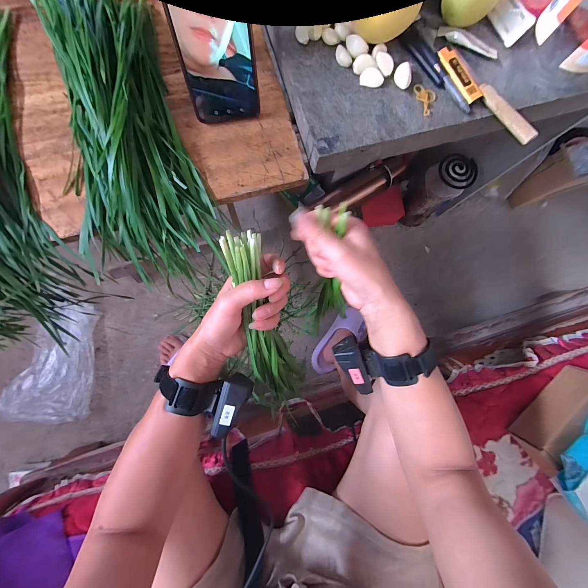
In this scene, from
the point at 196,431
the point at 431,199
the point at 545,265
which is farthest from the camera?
the point at 545,265

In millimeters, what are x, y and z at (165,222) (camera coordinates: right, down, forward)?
(-151, -84, 308)

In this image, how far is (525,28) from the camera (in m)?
0.33

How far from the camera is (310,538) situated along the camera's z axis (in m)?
0.43

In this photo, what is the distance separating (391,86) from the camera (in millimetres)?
326

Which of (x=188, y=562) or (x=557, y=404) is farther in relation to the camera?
(x=557, y=404)

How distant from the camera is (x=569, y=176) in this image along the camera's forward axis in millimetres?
766

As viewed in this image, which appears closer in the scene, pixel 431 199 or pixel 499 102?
pixel 499 102

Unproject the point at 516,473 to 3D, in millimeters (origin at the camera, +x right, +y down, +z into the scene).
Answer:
(429, 346, 506)

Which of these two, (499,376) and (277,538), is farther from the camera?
(499,376)

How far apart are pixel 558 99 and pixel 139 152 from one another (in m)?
0.52

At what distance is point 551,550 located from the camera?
51.3 cm

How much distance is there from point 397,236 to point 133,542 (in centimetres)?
90.8

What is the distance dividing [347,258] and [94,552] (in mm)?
354

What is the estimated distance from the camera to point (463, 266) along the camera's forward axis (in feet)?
3.07

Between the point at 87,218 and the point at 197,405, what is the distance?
0.822 feet

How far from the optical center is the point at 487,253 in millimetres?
999

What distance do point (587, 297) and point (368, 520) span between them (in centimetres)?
97.1

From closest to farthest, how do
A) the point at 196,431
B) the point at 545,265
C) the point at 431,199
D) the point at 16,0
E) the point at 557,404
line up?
the point at 196,431 < the point at 16,0 < the point at 557,404 < the point at 431,199 < the point at 545,265

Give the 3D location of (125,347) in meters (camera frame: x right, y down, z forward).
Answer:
(-0.528, 0.169, 0.822)

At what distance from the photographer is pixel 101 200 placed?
302 millimetres

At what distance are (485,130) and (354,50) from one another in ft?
0.67

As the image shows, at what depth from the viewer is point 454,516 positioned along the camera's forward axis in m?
0.24
